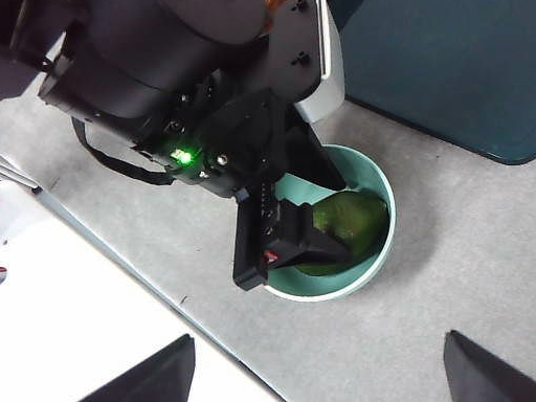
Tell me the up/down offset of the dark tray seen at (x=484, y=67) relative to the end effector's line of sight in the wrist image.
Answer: Moving 59 mm up aligns it.
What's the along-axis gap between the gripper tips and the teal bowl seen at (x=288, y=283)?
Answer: Estimated 204 mm.
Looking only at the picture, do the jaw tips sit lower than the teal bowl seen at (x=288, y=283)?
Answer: Yes.
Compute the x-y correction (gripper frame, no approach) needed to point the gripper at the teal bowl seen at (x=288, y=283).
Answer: Shift 23 mm left and 86 mm down.
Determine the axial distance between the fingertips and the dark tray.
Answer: About 310 mm, forward only.
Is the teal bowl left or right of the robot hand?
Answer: Looks like left.
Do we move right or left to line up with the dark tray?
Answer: Right!
